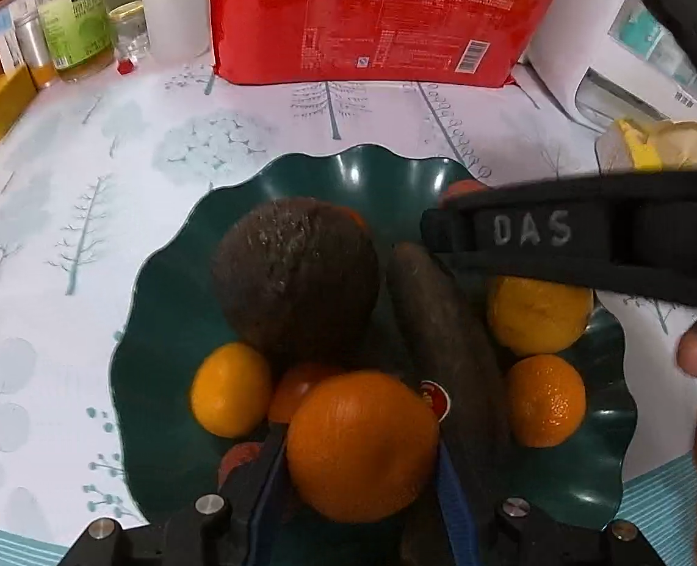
[INFO] the spot at 126,343 depth estimate: 13.1 cm
[INFO] more distant of the spot at 587,88 / the spot at 455,510: The spot at 587,88
[INFO] range delta the spot at 525,457 minus the spot at 455,498: 6.7 cm
[INFO] depth reading for the spot at 443,102: 29.3 cm
[INFO] camera-to-spot at 370,68 distance: 28.2 cm
[INFO] Distance (the spot at 126,343, the spot at 455,498): 13.1 cm
